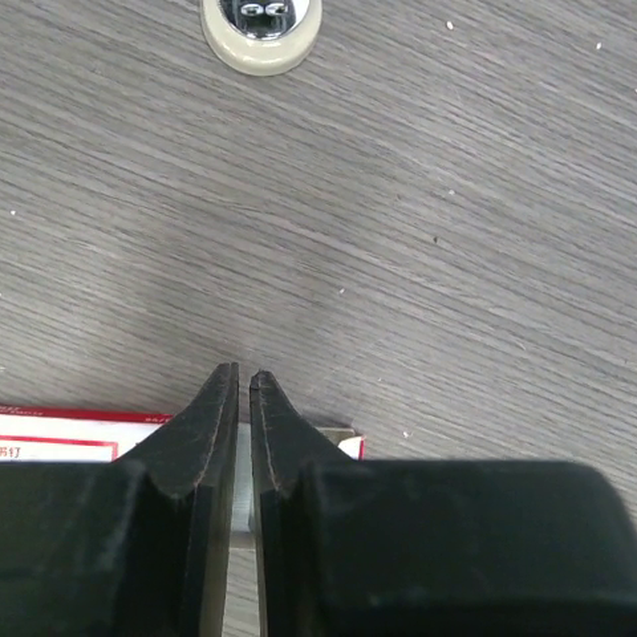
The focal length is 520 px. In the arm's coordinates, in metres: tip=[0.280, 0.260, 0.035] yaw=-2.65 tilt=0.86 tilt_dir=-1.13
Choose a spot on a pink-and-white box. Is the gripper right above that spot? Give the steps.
Pink-and-white box: pixel (51, 435)
Spot straight below the gripper: (239, 372)
Error right in the image ≈ -0.056 m
Error up in the image ≈ -0.018 m
Image right, in the arm's axes = (cos(yaw), sin(yaw)) = (cos(-2.65), sin(-2.65)) = (-0.882, -0.472)
Image up, in the arm's axes = (-sin(yaw), cos(yaw)) = (0.472, -0.882)
Move = error right * image right + error up * image up = -0.056 * (-0.882, -0.472) + (-0.018) * (0.472, -0.882) = (0.041, 0.042) m
Goal = tip + move = (0.280, 0.260) + (0.041, 0.042) = (0.321, 0.302) m
Distance to move = sqrt(0.041^2 + 0.042^2) = 0.059 m
Lined up (within 0.02 m)? 0.059 >= 0.02, so no
